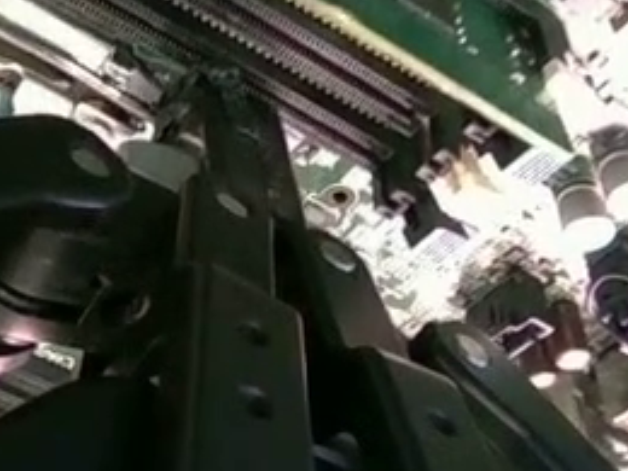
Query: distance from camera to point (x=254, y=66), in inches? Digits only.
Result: 5.9
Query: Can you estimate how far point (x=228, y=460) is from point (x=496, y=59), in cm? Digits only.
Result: 7.4
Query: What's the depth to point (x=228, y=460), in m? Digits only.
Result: 0.076
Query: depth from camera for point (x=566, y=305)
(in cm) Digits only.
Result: 19.2
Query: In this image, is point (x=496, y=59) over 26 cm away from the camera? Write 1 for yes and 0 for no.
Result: 0
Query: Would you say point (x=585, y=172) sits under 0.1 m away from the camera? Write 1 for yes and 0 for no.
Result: 0
